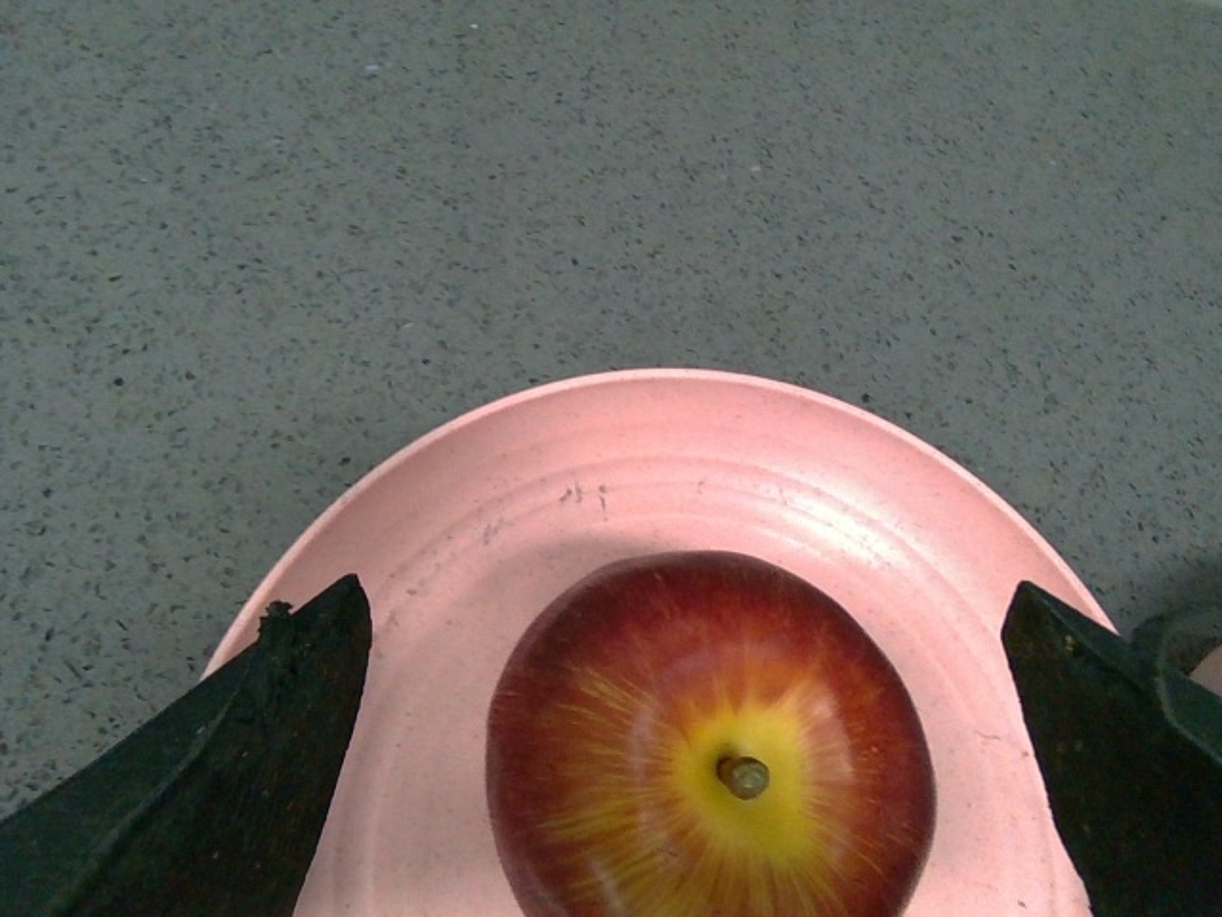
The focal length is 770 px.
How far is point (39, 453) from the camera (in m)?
0.195
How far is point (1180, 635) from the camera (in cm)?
21.8
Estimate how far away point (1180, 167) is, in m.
0.308
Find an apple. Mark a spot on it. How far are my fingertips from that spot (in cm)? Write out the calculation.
Where the fingertips would meet: at (687, 609), depth ≈ 10.2 cm
Apple: at (707, 740), depth ≈ 11.5 cm
Forward = object depth - fingertip depth = 11.5 - 10.2 = 1.3 cm
Right of the fingertips ≈ 0.5 cm
Down from the fingertips ≈ 2.2 cm
Total distance = √(forward² + right² + down²) = √(1.3² + 0.5² + 2.2²) = 2.6 cm
